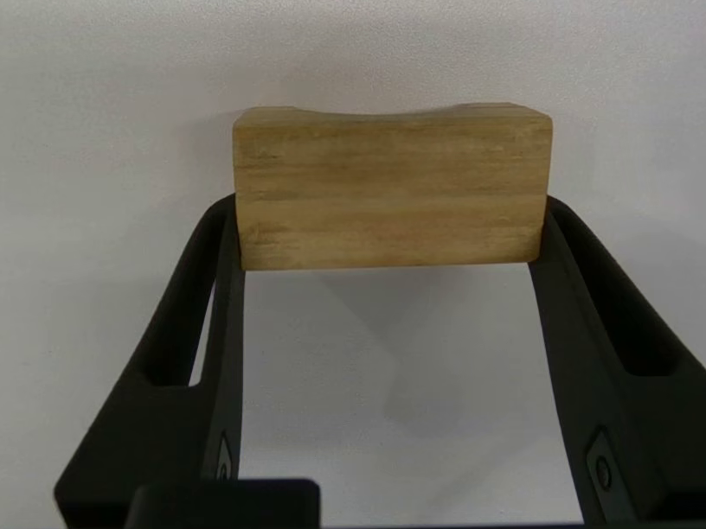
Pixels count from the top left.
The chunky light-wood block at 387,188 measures 3.0 cm across.
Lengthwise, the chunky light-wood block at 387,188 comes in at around 6.2 cm.
